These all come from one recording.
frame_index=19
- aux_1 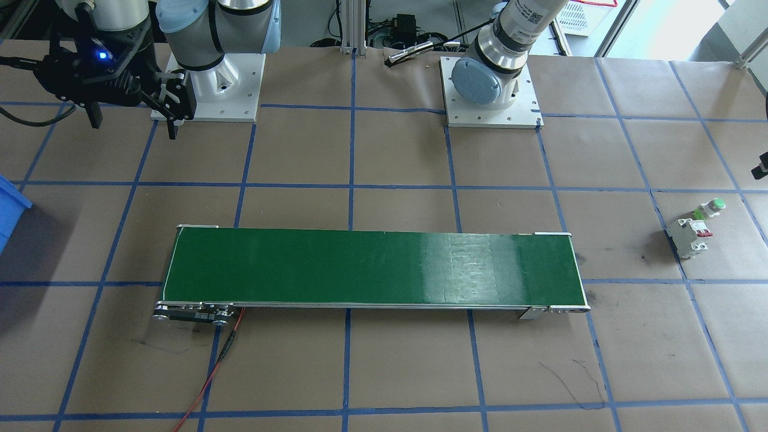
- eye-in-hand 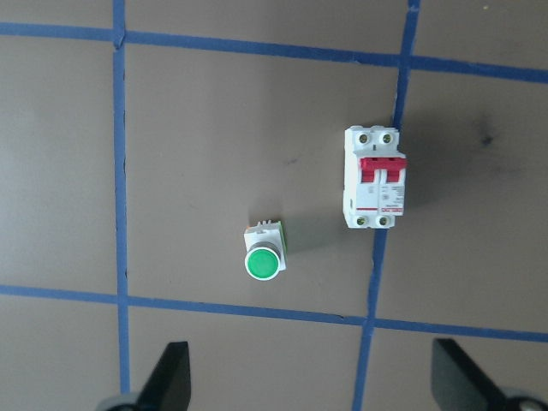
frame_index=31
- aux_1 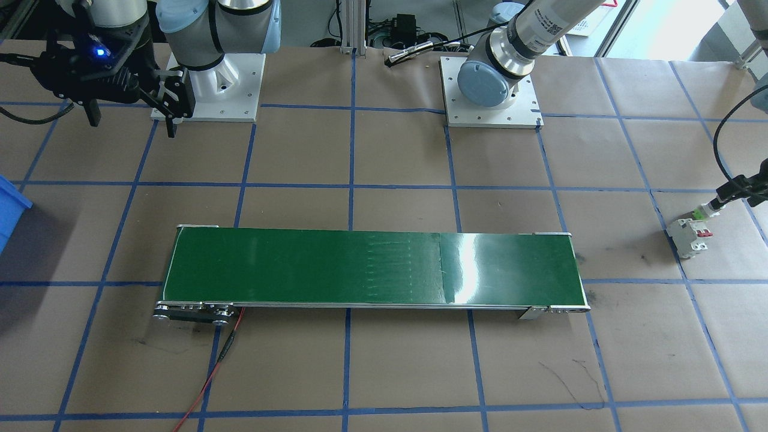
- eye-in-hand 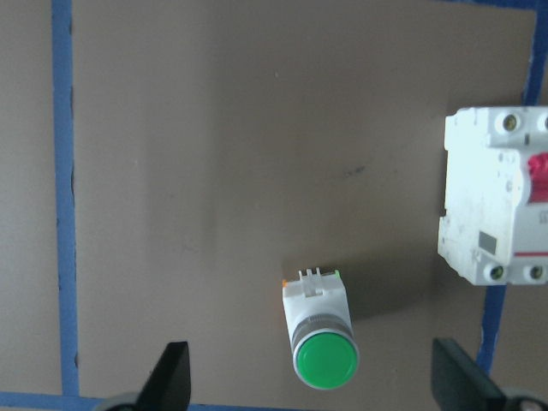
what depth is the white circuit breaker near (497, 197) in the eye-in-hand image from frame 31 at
6.3 inches.
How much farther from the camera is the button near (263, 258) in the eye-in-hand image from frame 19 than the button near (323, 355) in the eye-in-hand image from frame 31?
5.3 inches.
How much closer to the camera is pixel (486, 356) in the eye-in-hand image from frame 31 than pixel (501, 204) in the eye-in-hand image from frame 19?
4.8 inches.
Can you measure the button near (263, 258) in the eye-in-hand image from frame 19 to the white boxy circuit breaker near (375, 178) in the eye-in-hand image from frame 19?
4.1 inches.
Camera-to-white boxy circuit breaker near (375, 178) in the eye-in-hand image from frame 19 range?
11.0 inches.
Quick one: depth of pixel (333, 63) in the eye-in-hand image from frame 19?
12.9 inches.
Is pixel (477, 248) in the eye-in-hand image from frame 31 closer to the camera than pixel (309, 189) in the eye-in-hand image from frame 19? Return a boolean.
True
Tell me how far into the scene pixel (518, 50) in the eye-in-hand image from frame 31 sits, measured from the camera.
7.8 inches.
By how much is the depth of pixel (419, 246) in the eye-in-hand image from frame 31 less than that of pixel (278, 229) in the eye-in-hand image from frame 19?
4.6 inches.
